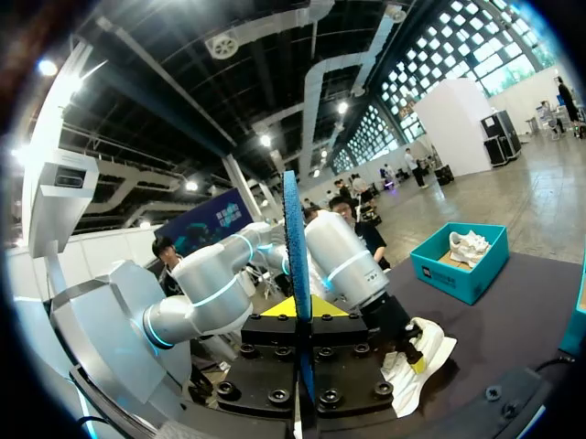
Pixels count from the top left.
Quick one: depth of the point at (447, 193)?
3.895 meters, roughly.

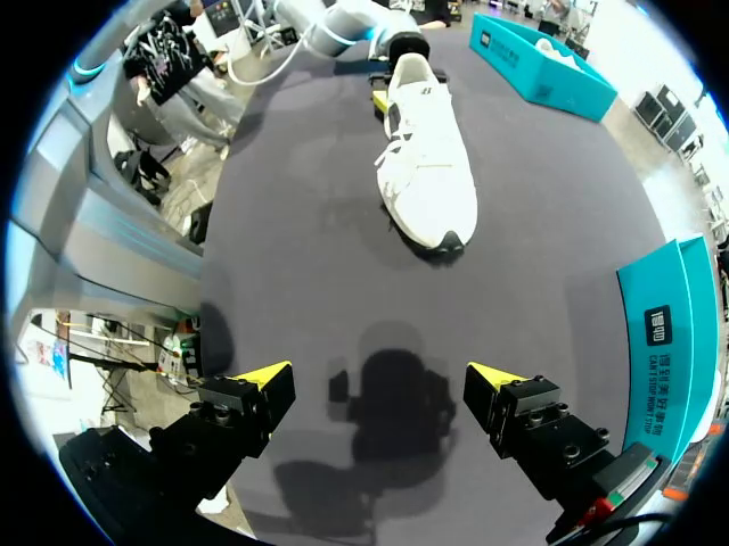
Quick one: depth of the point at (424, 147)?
0.221 meters, roughly.

